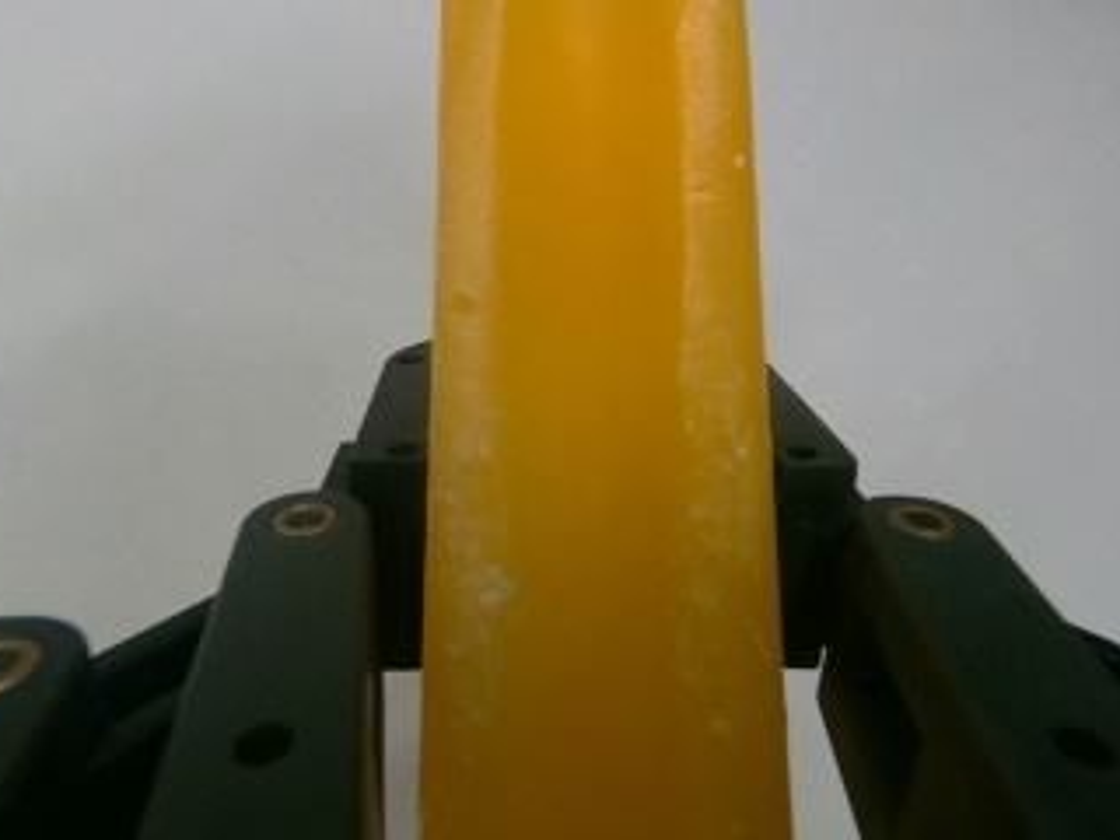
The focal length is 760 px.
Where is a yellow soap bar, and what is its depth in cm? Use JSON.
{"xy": [600, 600], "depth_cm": 7.0}
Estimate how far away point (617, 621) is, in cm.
6.9
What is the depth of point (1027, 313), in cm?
22.6
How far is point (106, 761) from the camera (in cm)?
6.1
